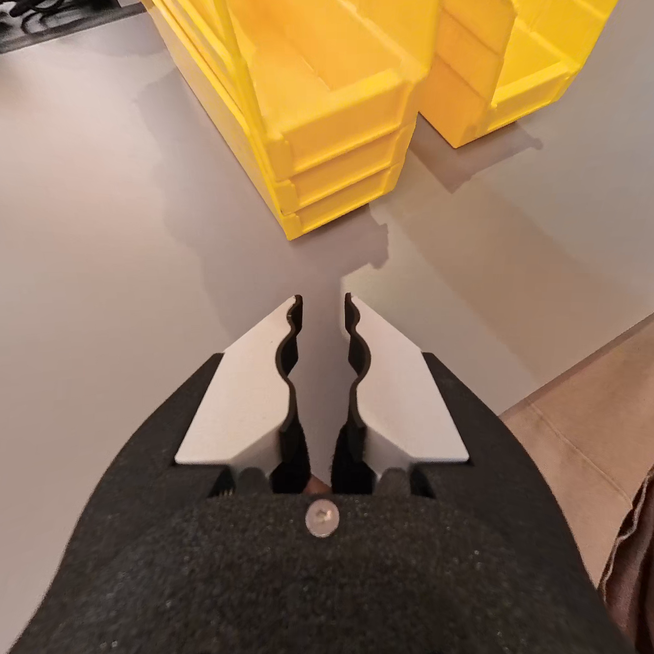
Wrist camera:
* **distant one of the spot at x=58, y=227, the spot at x=292, y=463:** The spot at x=58, y=227.
* **distant one of the spot at x=9, y=406, the spot at x=149, y=440:** The spot at x=9, y=406.
* **distant one of the spot at x=616, y=120, the spot at x=360, y=481:** The spot at x=616, y=120.
